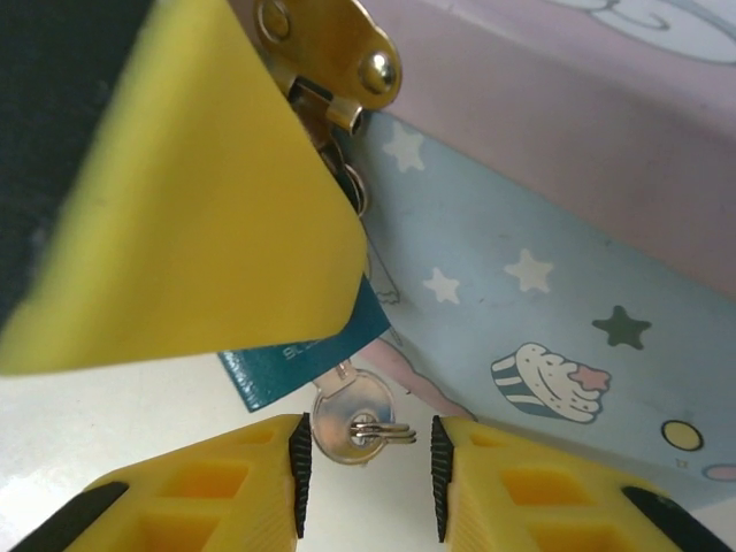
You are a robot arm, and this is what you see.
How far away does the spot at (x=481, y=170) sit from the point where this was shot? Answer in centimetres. 6.6 cm or so.
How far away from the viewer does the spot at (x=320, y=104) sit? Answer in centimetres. The depth is 7.2 cm.
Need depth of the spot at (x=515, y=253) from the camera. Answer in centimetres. Depth: 6.9 cm.
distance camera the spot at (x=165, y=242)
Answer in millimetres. Estimated at 35 mm.
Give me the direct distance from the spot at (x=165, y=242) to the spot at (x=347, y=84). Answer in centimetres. It's about 4.4 cm.
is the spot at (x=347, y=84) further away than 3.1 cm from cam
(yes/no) yes
